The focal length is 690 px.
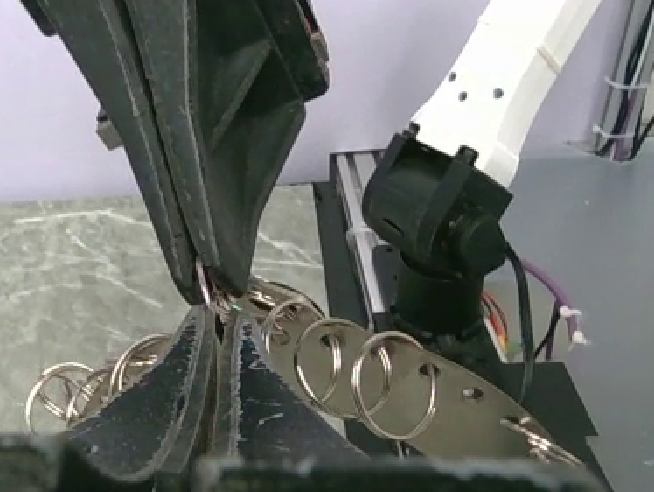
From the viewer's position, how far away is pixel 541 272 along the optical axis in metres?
0.58

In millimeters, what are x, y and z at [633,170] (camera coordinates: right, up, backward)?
(313, 77, -737)

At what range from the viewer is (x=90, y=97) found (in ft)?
2.31

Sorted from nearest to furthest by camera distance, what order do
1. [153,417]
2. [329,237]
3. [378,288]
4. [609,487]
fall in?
[153,417] < [609,487] < [378,288] < [329,237]

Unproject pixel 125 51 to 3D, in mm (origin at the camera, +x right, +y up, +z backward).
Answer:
(-48, 46, -158)

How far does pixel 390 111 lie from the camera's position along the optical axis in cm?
76.2

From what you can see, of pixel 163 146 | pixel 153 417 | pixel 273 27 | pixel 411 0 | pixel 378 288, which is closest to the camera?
pixel 153 417

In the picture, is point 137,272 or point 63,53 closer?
point 137,272

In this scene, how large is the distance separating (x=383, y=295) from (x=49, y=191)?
42.5 cm

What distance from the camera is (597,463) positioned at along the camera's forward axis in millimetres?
435

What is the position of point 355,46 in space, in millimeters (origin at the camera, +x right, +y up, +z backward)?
(29, 207, -716)

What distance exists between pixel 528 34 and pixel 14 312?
1.466 ft

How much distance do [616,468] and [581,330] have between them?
0.413ft

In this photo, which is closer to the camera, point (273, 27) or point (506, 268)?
point (273, 27)

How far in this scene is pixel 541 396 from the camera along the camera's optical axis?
0.48 metres

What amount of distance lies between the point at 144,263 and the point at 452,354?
0.939ft

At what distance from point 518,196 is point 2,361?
49.6 cm

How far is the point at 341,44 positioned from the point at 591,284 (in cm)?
33.9

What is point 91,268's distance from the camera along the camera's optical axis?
1.988ft

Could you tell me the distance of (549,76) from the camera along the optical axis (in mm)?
442

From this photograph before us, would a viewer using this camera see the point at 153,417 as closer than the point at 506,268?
Yes

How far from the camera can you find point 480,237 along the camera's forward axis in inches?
17.32

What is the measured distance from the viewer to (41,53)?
26.48 inches
